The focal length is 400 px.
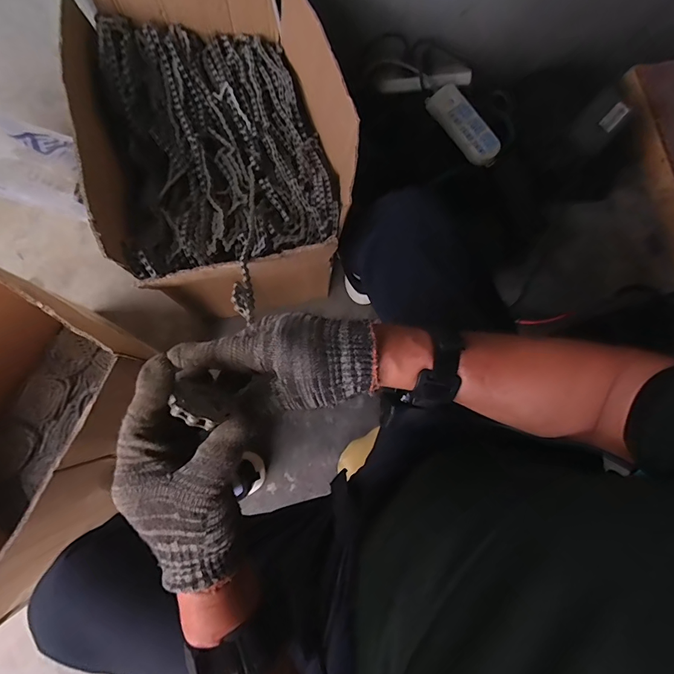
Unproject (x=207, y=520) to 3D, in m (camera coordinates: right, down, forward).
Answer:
(-0.088, 0.125, 0.272)

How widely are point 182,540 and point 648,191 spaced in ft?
3.905

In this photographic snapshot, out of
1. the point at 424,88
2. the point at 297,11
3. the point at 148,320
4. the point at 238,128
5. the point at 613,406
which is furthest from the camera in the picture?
the point at 148,320

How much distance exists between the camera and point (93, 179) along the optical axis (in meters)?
0.566

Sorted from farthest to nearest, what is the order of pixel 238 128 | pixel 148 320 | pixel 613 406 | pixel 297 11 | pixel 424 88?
1. pixel 148 320
2. pixel 424 88
3. pixel 238 128
4. pixel 297 11
5. pixel 613 406

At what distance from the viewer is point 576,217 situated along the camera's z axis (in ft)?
3.106

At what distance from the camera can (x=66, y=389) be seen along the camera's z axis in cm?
81.2

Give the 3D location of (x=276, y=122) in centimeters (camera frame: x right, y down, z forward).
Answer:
(-11.4, -40.1, 74.8)

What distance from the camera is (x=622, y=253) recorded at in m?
0.965

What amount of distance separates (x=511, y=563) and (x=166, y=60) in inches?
33.61

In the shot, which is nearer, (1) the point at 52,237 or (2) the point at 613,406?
(2) the point at 613,406

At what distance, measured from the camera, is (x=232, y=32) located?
721mm

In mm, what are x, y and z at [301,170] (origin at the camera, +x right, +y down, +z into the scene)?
(-64, -300, 719)

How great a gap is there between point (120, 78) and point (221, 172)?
20.1cm

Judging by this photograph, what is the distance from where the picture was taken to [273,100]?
744 millimetres

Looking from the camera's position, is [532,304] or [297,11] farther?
[532,304]

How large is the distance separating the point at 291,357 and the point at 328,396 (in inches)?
1.84

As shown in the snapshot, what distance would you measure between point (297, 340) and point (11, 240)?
0.942m

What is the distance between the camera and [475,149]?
845 millimetres

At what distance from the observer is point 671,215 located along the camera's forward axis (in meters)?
0.933

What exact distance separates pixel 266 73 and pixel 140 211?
353mm

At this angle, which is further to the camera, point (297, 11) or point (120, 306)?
point (120, 306)

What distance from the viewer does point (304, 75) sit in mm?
728
